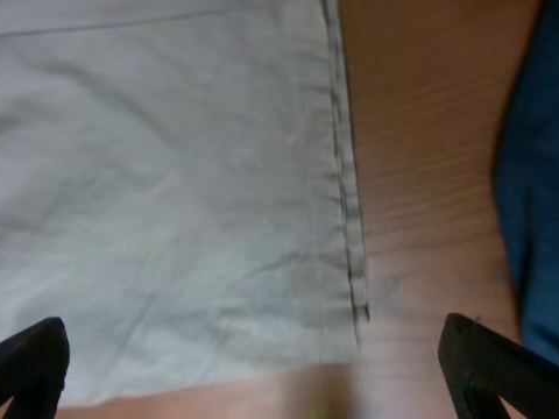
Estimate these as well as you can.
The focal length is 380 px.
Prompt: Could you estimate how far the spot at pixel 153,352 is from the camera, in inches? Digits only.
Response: 11.3

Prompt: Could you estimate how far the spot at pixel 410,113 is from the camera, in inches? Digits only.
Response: 8.1

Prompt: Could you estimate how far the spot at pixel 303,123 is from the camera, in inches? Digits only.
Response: 8.3

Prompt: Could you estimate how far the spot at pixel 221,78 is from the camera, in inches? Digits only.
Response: 7.9

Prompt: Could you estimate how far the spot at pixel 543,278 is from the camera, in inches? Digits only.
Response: 8.9

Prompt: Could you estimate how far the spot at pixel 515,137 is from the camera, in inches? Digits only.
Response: 7.9

